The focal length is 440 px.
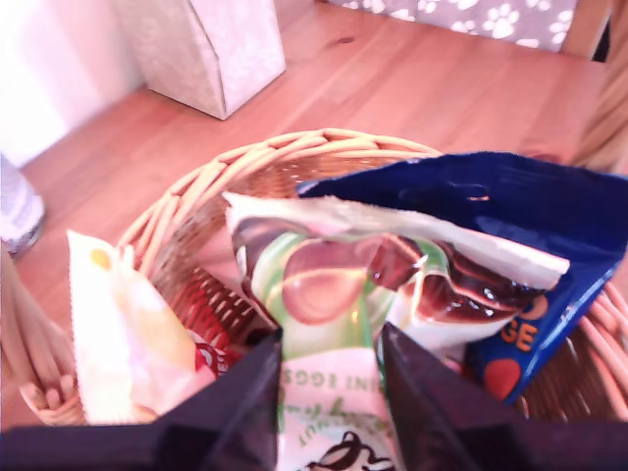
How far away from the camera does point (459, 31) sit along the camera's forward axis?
463 millimetres

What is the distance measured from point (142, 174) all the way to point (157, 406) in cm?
29.8

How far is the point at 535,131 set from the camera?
0.36 meters

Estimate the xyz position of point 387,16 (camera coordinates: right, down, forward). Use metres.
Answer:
(0.074, -0.252, 0.499)

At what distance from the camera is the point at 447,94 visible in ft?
1.32

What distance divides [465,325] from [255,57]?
36.7cm

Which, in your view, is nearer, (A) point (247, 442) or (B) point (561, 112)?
(A) point (247, 442)

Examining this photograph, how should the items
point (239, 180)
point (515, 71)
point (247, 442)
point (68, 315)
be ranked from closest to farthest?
1. point (247, 442)
2. point (239, 180)
3. point (68, 315)
4. point (515, 71)

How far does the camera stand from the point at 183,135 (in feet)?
1.34

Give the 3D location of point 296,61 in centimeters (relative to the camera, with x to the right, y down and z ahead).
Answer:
(-2.5, -18.7, 46.5)

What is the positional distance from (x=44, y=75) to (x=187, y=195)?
30.3cm

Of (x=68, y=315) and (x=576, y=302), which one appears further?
(x=68, y=315)

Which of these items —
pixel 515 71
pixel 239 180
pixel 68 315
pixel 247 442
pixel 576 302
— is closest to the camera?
pixel 247 442

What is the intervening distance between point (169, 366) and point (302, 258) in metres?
0.06

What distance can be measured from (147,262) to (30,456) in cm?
12.5

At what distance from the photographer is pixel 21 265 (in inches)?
13.13

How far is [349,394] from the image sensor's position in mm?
93

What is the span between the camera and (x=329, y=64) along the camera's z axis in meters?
0.46

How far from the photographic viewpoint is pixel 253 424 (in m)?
0.10

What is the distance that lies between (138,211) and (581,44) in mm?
421

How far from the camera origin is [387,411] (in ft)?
0.31

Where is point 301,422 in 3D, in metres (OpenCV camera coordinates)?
(-0.004, 0.039, 0.096)

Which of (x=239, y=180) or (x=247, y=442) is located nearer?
(x=247, y=442)
